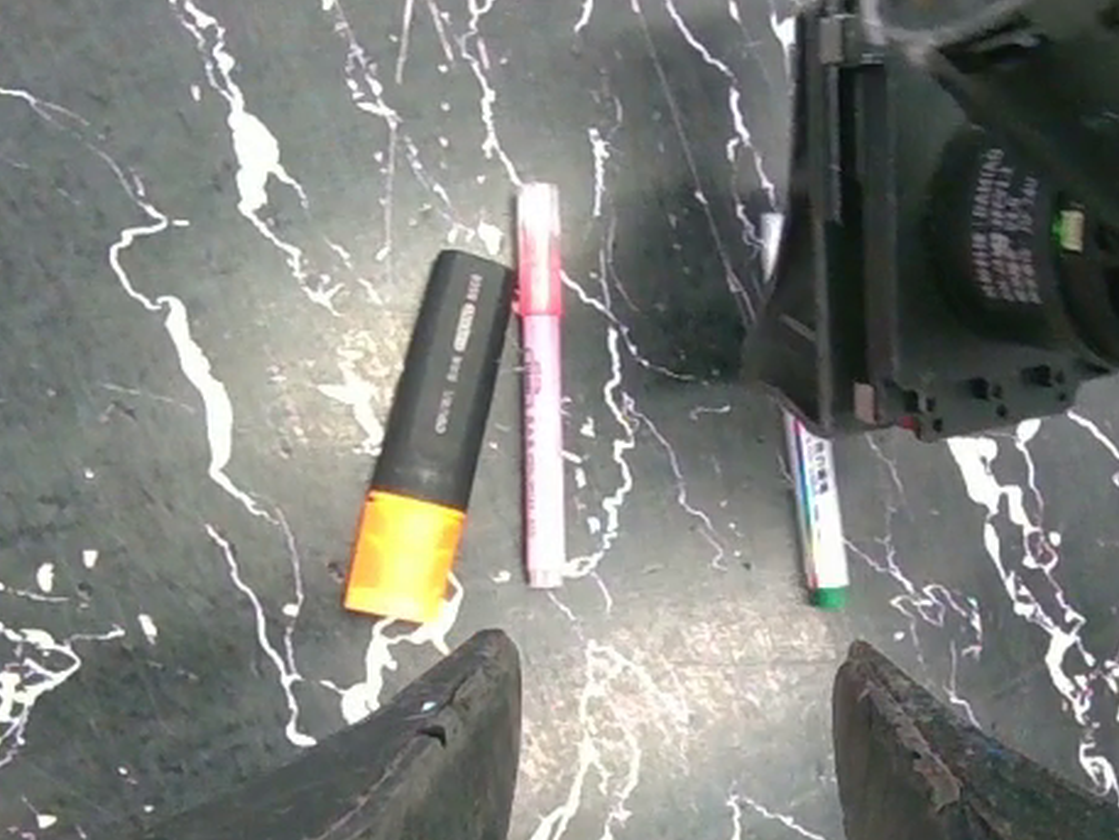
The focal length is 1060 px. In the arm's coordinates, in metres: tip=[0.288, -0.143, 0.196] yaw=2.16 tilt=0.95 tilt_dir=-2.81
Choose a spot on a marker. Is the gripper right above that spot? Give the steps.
Marker: pixel (415, 508)
Going straight down, the gripper lands at: (480, 596)
Offset right in the picture ≈ -0.021 m
Offset up in the picture ≈ 0.026 m
Picture right, in the arm's axes = (cos(yaw), sin(yaw)) = (cos(2.16), sin(2.16)) = (-0.556, 0.831)
Picture up, in the arm's axes = (-sin(yaw), cos(yaw)) = (-0.831, -0.556)
Move = offset right * picture right + offset up * picture up = -0.021 * (-0.556, 0.831) + 0.026 * (-0.831, -0.556) = (-0.010, -0.032) m
Goal = tip + move = (0.288, -0.143) + (-0.010, -0.032) = (0.278, -0.175) m
Length of the move = sqrt((-0.010)^2 + (-0.032)^2) = 0.034 m
Lined up (within 0.02 m)? 0.034 >= 0.02, so no
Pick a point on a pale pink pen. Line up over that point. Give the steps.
Pale pink pen: pixel (537, 226)
Going straight down, the gripper lands at: (480, 596)
Offset right in the picture ≈ 0.014 m
Offset up in the picture ≈ 0.110 m
Picture right, in the arm's axes = (cos(yaw), sin(yaw)) = (cos(2.16), sin(2.16)) = (-0.556, 0.831)
Picture up, in the arm's axes = (-sin(yaw), cos(yaw)) = (-0.831, -0.556)
Move = offset right * picture right + offset up * picture up = 0.014 * (-0.556, 0.831) + 0.110 * (-0.831, -0.556) = (-0.099, -0.050) m
Goal = tip + move = (0.288, -0.143) + (-0.099, -0.050) = (0.189, -0.193) m
Length of the move = sqrt((-0.099)^2 + (-0.050)^2) = 0.111 m
Lined up before moving (within 0.02 m)? 0.111 >= 0.02, so no
